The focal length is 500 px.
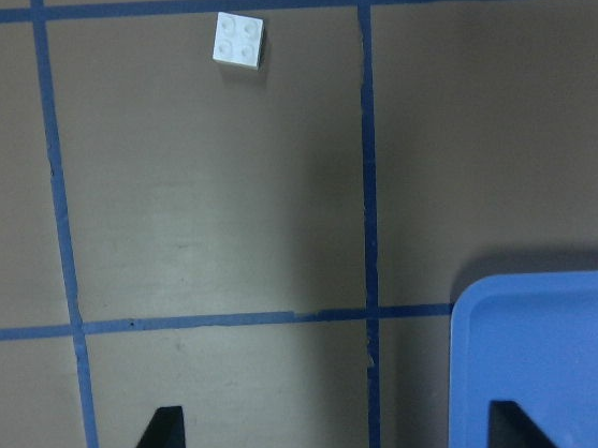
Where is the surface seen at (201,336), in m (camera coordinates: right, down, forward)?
(-0.081, 0.093, 0.408)

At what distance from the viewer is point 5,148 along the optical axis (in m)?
0.382

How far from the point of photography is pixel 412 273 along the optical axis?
1.327ft

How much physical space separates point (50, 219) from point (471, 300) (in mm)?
332

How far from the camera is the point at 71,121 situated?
380 millimetres

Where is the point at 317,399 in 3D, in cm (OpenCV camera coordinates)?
(1.5, 14.9, 41.9)

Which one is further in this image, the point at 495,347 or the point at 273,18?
the point at 495,347

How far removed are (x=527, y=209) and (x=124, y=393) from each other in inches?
14.33

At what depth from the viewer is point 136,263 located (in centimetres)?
39.8

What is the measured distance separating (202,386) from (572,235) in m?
0.328

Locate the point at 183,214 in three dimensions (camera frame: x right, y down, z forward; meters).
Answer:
(-0.092, -0.007, 0.393)

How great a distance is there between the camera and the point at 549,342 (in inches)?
16.30

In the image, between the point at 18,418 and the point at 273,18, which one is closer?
the point at 273,18

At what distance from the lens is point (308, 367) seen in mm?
414

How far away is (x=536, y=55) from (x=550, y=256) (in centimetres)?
15.8

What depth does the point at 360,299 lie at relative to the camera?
0.407 metres

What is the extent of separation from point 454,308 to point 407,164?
116 millimetres

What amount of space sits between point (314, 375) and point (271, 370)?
0.119 feet

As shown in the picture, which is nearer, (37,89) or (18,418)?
(37,89)

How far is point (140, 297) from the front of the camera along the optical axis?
1.319 feet

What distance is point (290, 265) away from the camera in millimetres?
401
